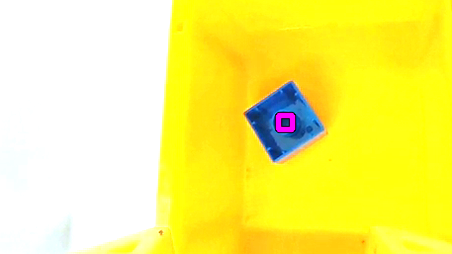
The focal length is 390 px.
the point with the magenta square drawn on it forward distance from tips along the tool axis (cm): 11.3
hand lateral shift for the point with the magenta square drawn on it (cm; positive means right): +1.0
